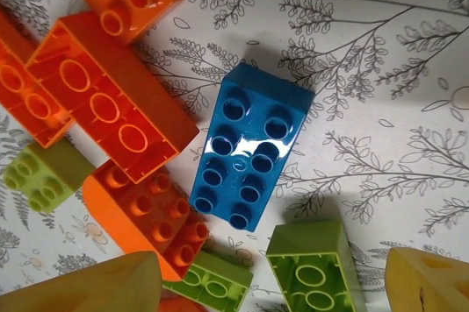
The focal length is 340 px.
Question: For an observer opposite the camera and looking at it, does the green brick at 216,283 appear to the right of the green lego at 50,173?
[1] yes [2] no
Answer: [2] no

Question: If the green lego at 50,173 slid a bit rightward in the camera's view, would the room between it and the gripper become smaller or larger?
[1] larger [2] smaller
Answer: [2] smaller

